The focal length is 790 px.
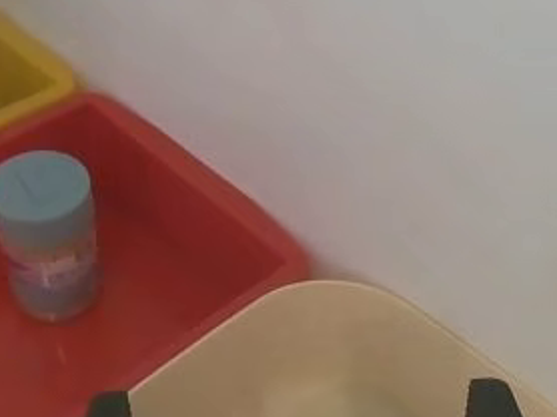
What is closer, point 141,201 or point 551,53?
point 551,53

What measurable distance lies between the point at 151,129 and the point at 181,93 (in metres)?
0.037

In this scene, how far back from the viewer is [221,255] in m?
0.419

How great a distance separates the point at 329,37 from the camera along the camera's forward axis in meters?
0.320

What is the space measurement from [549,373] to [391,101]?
0.125 meters

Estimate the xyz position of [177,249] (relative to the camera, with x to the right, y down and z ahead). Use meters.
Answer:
(-0.058, 0.024, 0.449)

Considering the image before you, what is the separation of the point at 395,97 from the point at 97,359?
0.206 m

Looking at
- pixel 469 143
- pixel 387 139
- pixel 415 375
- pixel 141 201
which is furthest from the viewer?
pixel 141 201

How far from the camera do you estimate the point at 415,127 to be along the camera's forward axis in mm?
309

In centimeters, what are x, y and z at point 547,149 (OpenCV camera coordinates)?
(9.1, -2.0, 27.0)

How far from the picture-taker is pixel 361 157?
13.29 inches

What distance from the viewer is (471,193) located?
303mm

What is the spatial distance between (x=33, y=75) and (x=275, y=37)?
0.197m

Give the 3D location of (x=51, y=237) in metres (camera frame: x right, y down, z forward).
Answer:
(-0.107, 0.014, 0.370)

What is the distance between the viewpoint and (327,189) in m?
0.362

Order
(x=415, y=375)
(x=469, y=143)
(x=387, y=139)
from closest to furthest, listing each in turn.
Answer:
(x=469, y=143) → (x=387, y=139) → (x=415, y=375)

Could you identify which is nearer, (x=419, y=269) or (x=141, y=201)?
(x=419, y=269)

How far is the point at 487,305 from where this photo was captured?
1.054 feet

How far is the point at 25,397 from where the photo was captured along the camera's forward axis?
0.384 m

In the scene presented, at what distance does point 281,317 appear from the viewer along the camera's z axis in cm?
35.7

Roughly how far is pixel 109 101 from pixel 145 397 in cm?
19.7

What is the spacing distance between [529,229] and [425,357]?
0.088 meters

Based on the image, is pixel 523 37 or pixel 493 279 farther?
pixel 493 279
